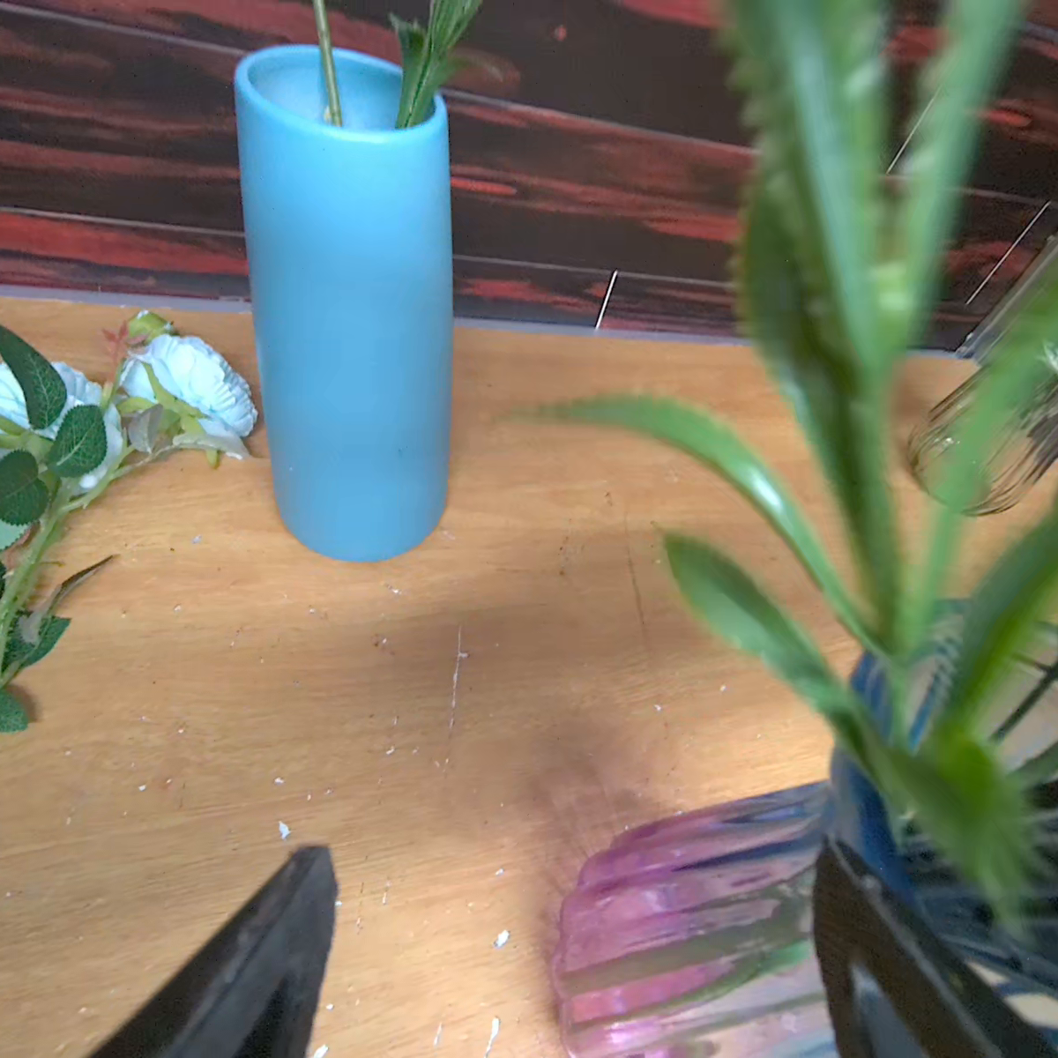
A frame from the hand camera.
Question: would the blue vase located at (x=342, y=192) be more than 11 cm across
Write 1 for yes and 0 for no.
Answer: 0

